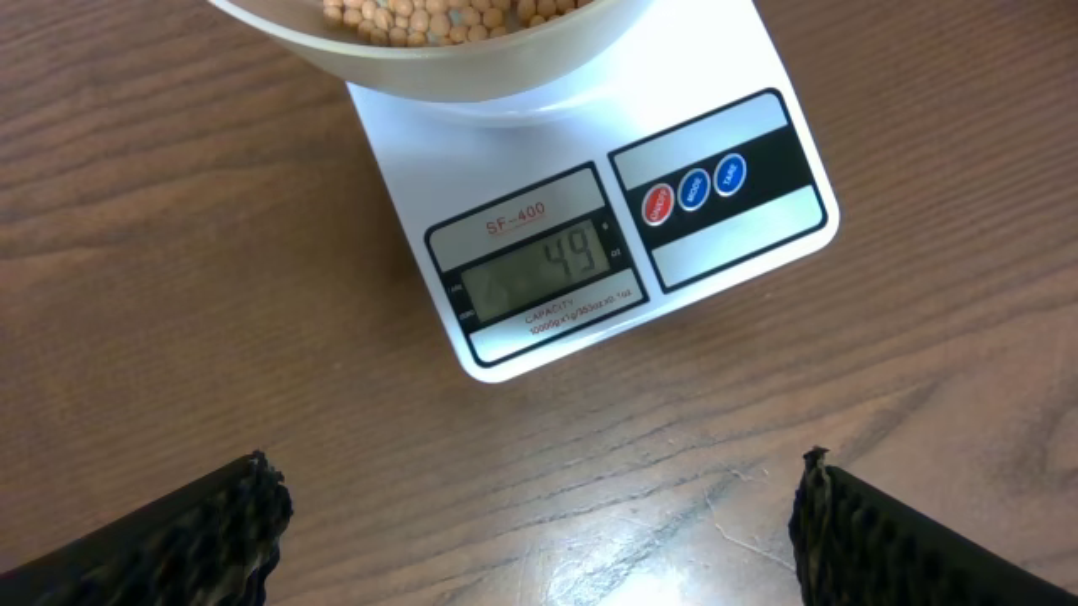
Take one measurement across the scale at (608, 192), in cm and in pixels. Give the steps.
True size ~ 15.0 cm
Edges: (408, 240), (791, 87)
Size in the image = sqrt((791 - 408)**2 + (240 - 87)**2) = 412 px
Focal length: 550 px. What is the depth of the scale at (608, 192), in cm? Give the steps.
Distance = focal length * true size / size in the image = 550 * 15.0 / 412 = 20.0 cm
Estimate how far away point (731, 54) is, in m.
0.199
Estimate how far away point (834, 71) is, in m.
0.220
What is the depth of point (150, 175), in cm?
22.5
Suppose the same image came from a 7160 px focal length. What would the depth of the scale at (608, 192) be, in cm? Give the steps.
Distance = focal length * true size / size in the image = 7160 * 15.0 / 412 = 260.7 cm
